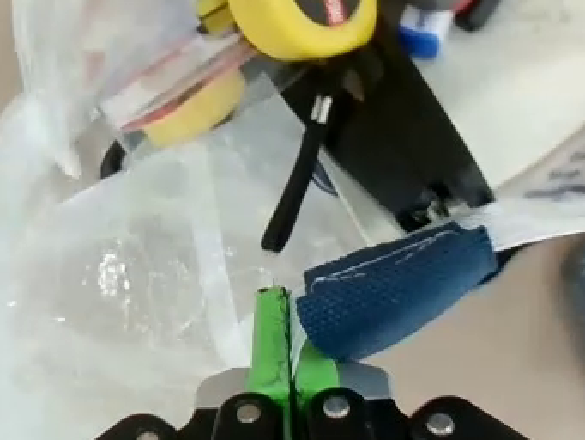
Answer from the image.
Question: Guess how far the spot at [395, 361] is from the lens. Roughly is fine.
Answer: Its depth is about 14 inches.

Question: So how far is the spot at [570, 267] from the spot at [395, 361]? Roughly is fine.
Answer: Best guess: 5 inches.

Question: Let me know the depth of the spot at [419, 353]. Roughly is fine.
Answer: Close to 15 inches.

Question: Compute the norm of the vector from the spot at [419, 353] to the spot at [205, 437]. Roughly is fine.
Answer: Straight line: 11 inches.

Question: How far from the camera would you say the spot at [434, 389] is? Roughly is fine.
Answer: The spot at [434, 389] sits about 15 inches away.

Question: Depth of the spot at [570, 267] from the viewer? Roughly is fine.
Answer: It's 15 inches away.

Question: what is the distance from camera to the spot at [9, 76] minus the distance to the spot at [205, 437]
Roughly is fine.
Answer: It's 7 inches farther away.

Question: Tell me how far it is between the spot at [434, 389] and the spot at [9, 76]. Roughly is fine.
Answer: They're about 12 inches apart.

